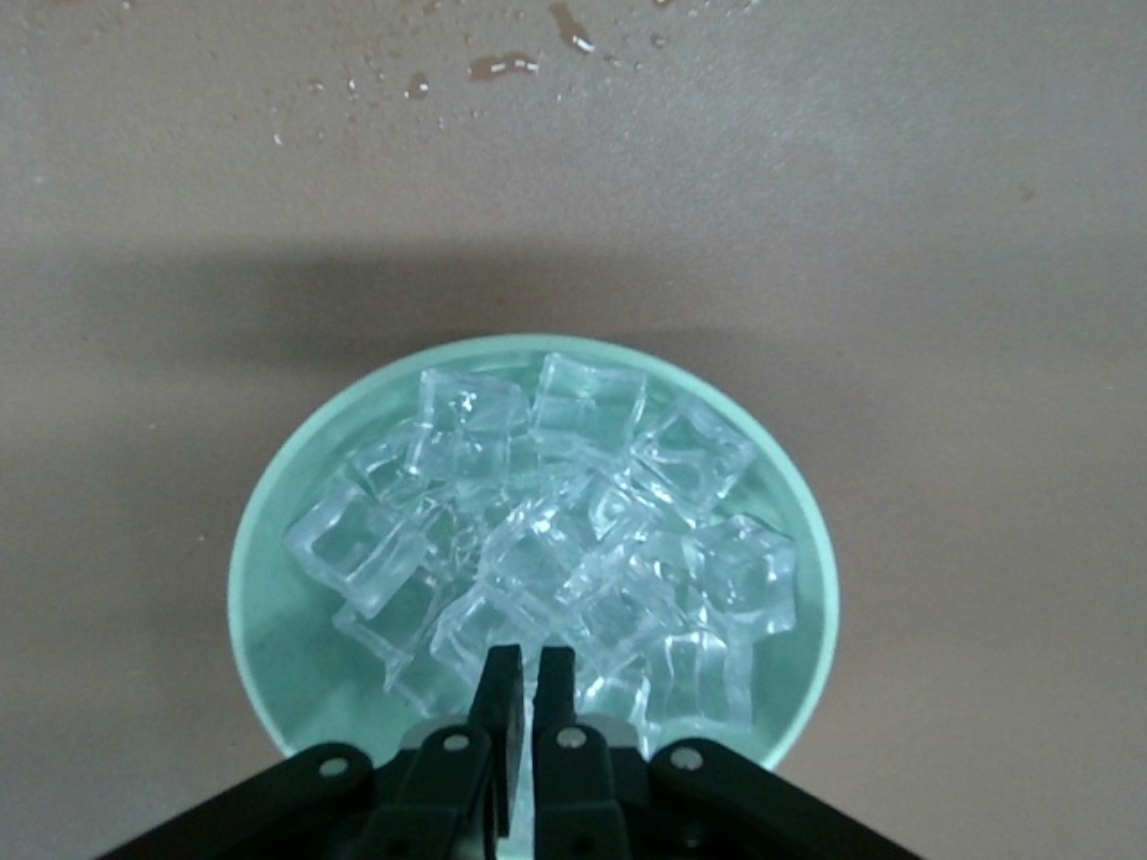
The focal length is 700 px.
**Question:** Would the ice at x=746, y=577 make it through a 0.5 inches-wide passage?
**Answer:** No.

